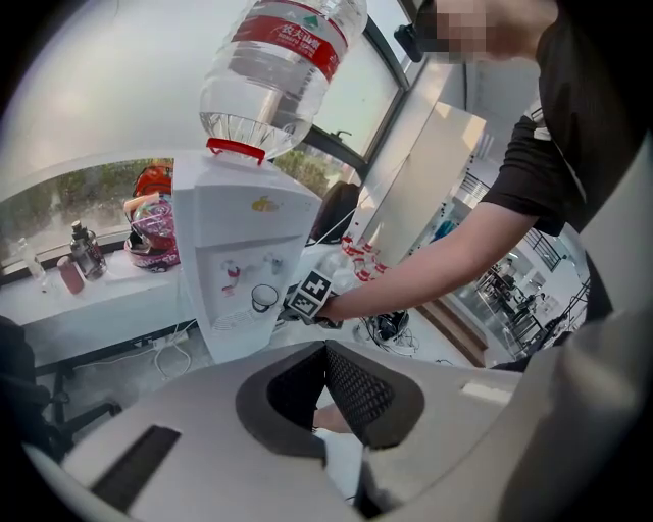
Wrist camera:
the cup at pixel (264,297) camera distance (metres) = 0.492
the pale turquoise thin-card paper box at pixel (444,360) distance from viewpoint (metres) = Not in view.
